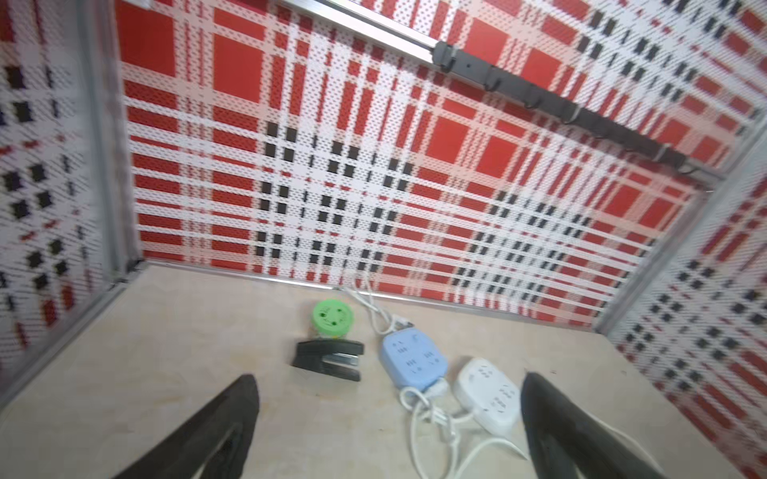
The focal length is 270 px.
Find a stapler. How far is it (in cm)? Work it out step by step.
Location: (320, 355)
Edge pixels: (296, 350), (358, 361)
Size in the image = √((358 - 296)² + (361 - 350)²) = 63 px
True size ≈ 9.4 cm
Distance = focal length · true size / size in the image = 270 · 9.4 / 63 = 40.3 cm
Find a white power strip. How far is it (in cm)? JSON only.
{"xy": [485, 393], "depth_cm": 43.9}
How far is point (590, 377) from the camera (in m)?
0.60
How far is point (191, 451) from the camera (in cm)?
6.5
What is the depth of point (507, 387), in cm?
46.4
